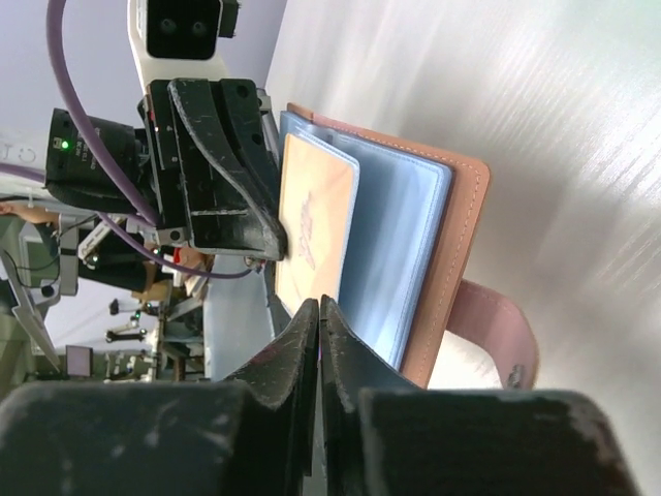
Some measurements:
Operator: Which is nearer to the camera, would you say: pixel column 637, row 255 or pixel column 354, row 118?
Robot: pixel column 637, row 255
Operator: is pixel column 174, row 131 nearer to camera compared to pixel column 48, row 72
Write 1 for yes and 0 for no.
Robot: 1
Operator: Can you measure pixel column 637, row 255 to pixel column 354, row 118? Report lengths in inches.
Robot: approx. 10.0 inches
